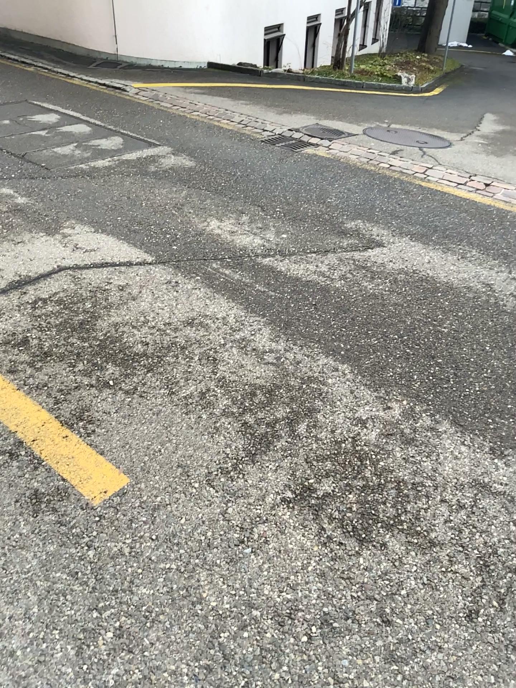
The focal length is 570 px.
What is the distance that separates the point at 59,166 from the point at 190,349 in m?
2.90

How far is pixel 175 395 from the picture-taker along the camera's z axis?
2441 millimetres

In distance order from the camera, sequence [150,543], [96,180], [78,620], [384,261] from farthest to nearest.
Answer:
[96,180], [384,261], [150,543], [78,620]

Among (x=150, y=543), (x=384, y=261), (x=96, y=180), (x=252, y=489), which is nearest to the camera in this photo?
(x=150, y=543)

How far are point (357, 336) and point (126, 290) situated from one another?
4.20 feet

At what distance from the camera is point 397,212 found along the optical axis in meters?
4.44

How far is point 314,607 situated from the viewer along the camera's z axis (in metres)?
1.68

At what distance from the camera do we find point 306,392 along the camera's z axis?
2510mm

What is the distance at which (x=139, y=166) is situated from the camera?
4.93 m

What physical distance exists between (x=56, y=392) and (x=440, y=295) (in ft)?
7.20

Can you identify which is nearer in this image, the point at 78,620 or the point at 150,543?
the point at 78,620

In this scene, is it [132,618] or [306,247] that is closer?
[132,618]

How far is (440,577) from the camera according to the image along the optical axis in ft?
5.84

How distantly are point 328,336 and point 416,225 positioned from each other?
1.77 metres

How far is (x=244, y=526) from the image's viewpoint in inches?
74.8

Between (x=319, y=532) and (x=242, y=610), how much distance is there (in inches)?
15.0

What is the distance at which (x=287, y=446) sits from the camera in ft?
7.32

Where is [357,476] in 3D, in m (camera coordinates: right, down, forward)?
(0.37, 0.52, 2.12)

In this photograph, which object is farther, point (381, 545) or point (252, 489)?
point (252, 489)

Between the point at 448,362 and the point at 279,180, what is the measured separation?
270 cm

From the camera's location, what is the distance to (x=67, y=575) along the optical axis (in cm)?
170

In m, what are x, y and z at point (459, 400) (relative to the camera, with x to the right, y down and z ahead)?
(0.90, 0.28, 2.53)

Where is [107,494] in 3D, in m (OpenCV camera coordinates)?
(-0.51, 0.54, 1.97)
